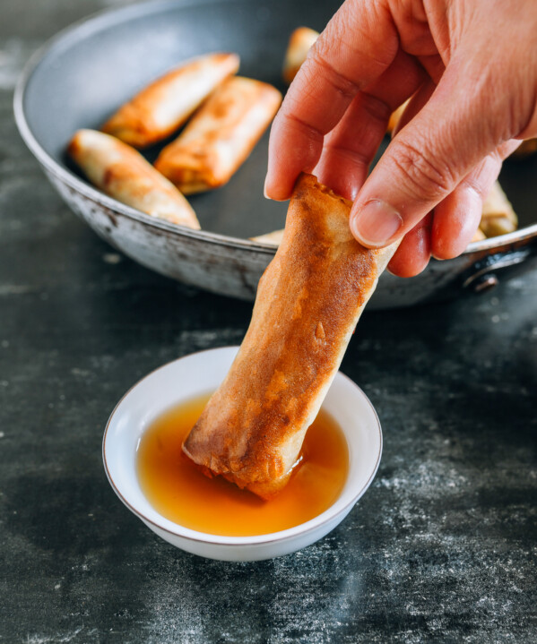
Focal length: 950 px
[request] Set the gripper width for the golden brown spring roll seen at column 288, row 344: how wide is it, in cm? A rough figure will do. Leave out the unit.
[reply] 3
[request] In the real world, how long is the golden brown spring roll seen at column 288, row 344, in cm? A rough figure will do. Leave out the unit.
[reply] 10
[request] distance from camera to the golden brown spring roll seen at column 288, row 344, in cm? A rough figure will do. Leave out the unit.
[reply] 31
